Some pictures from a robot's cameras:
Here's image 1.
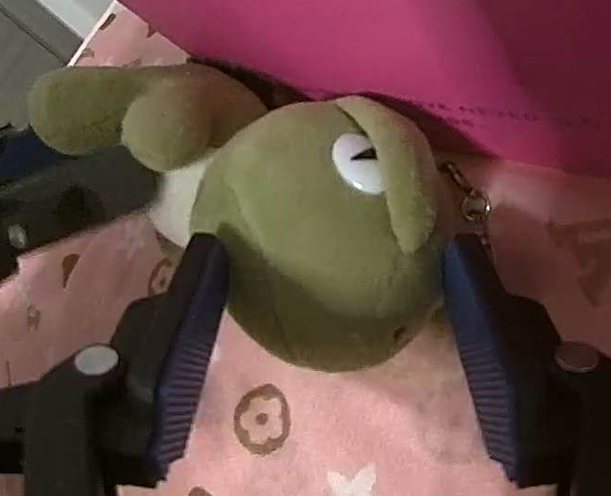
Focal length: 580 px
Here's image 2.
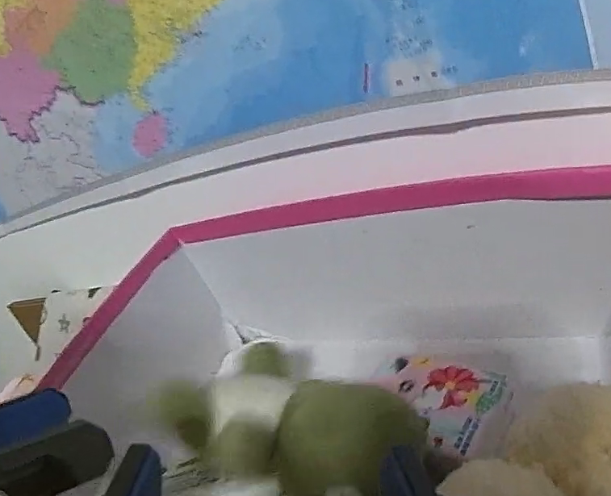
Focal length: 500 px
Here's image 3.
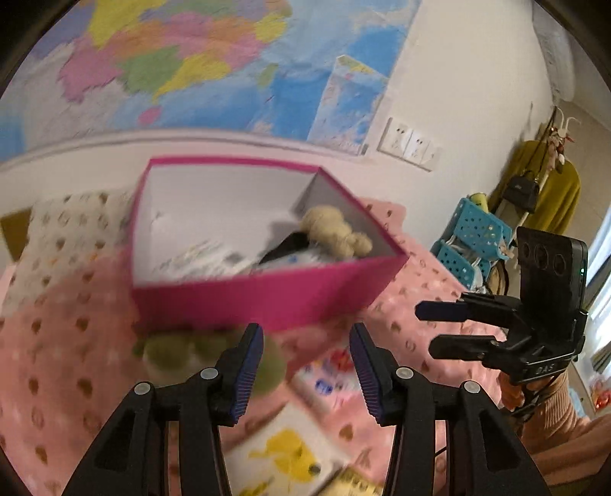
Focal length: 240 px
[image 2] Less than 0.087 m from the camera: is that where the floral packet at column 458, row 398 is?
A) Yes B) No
B
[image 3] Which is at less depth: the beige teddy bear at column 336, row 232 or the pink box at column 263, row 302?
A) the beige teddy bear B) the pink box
B
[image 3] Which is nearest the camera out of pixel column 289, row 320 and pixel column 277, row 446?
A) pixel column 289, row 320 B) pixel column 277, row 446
B
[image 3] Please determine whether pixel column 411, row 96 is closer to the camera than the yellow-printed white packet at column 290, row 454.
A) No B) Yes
A
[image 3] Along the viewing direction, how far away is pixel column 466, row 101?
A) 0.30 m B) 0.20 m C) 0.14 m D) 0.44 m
D
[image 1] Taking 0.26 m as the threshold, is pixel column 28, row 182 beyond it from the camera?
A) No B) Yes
A
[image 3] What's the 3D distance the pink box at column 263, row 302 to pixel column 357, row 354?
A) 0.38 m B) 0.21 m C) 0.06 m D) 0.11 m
D
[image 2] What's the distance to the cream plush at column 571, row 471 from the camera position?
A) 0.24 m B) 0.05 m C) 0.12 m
C
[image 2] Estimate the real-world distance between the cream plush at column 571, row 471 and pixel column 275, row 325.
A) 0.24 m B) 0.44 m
A
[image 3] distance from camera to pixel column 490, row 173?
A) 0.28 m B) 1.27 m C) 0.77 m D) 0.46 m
C
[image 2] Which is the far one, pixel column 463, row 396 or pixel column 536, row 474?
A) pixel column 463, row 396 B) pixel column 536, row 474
A
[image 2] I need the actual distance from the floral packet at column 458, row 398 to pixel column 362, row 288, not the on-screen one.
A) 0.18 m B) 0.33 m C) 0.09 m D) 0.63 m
C
